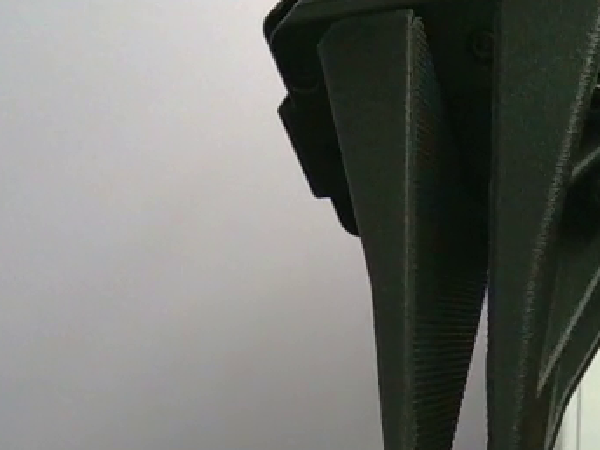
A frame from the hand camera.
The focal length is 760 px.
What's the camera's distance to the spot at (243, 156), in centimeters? The distance from the camera to the spot at (243, 156) is 75.9 centimeters.
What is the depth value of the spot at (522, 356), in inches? The range from the camera to the spot at (522, 356) is 4.6 inches.
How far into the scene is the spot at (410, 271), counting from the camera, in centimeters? Along the camera's viewing axis, the spot at (410, 271) is 12.5 centimeters out.
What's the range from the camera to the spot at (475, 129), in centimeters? In this image, the depth of the spot at (475, 129) is roughly 14.9 centimeters.
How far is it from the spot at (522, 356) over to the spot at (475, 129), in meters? As the crow flies, the spot at (522, 356) to the spot at (475, 129) is 0.052 meters.
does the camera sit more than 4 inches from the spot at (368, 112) yes
